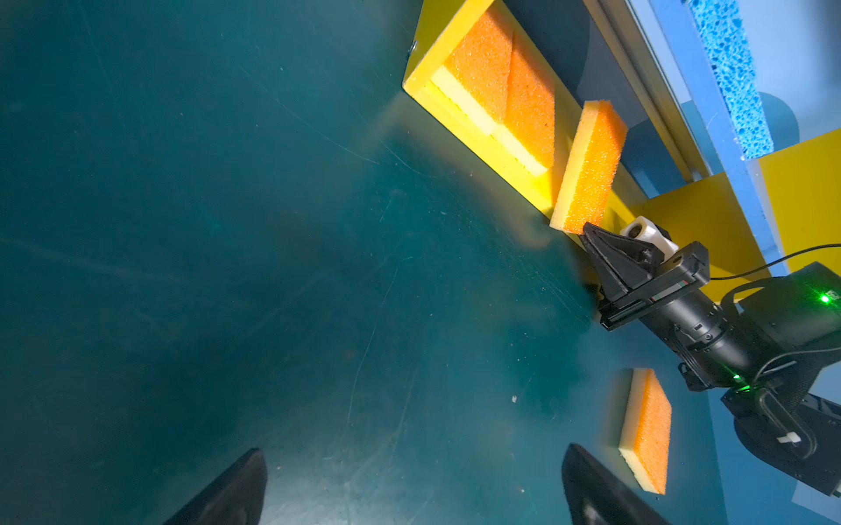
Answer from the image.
If the camera had to dodge the blue sponge at pixel (716, 17), which way should it dodge, left or right?
Options: right | left
-> left
Would pulling the blue sponge at pixel (716, 17) to the right bring it closer to the centre of the photo?
Options: no | yes
-> no
A shout from the camera bounces off each object. Which of the blue sponge at pixel (716, 17) or the orange sponge at pixel (602, 130) sends its echo back slower?
Options: the orange sponge | the blue sponge
-> the orange sponge
Adding atmospheric haze in post, where far objects fade toward gray, which of the blue sponge at pixel (716, 17) or the orange sponge at pixel (602, 130) would keep more of its original color?
Options: the blue sponge | the orange sponge
-> the blue sponge
Would you be wrong to say the orange sponge at pixel (602, 130) is in neither the centre nor the left of the picture?
Options: yes | no
-> no
